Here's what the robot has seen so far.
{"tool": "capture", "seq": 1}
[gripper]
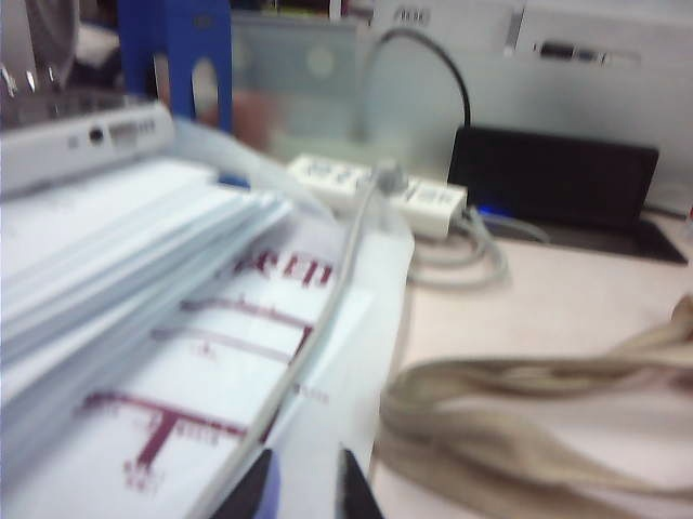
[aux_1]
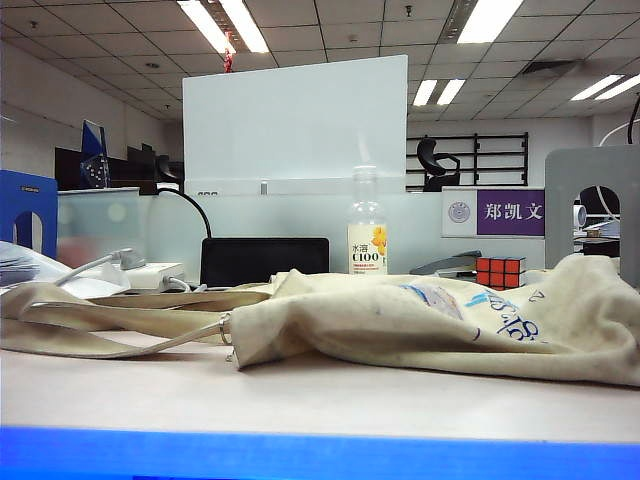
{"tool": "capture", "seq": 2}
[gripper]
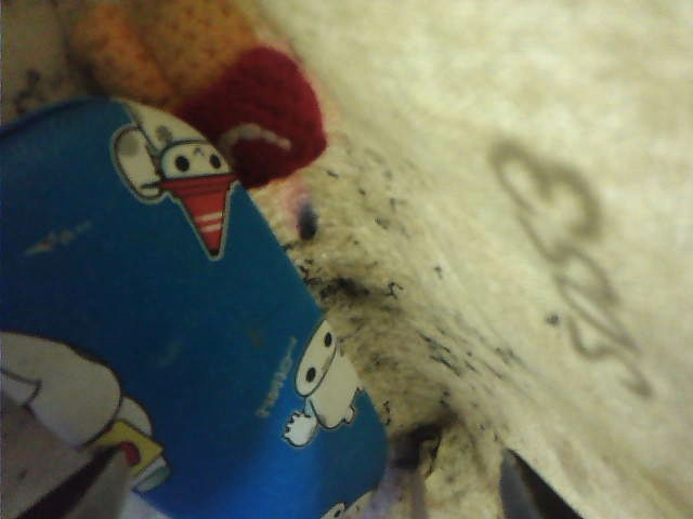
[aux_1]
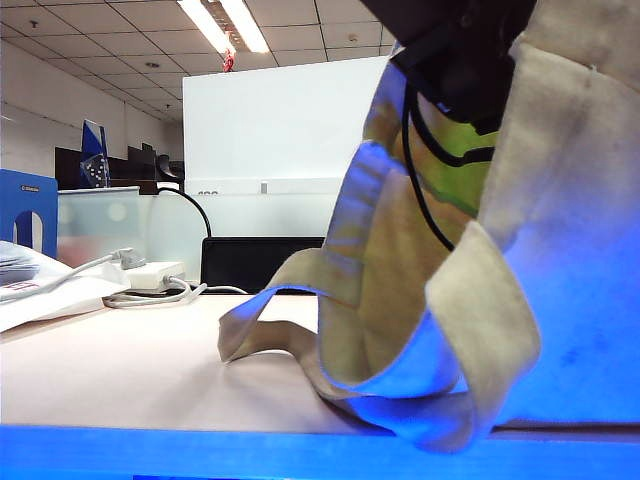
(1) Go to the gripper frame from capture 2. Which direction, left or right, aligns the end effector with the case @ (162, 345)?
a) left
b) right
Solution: a
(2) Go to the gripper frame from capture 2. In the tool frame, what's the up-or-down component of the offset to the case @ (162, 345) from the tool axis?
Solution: 18 millimetres up.
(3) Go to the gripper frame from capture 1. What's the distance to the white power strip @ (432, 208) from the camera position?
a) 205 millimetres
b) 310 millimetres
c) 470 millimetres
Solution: c
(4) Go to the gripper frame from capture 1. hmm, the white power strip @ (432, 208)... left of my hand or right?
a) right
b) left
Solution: a
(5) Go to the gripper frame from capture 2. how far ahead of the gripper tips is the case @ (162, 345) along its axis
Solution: 11 millimetres.
